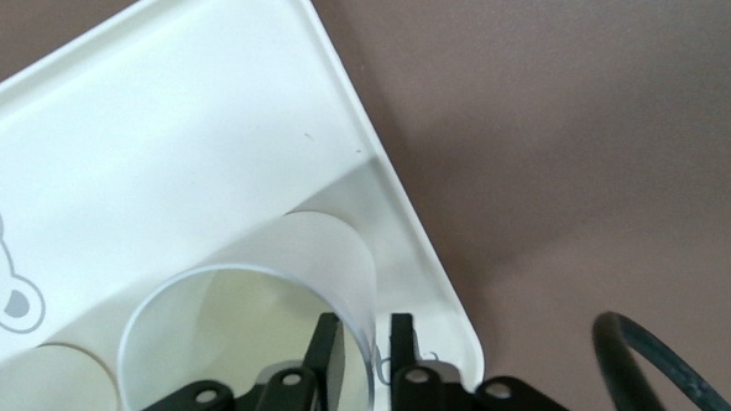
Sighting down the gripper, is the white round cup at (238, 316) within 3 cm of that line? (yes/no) No.
